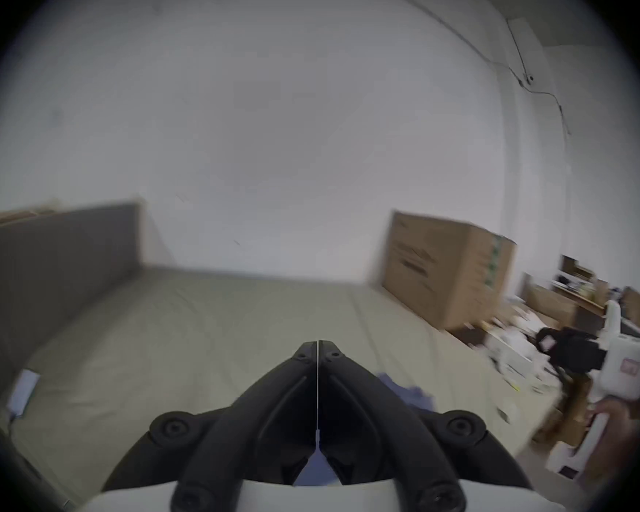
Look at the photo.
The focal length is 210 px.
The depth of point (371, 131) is 108.3 cm.
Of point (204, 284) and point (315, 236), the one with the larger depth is point (315, 236).
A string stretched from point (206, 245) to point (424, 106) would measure 169.9 cm.
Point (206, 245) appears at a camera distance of 103.2 cm.
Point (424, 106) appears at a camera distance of 110.6 cm.
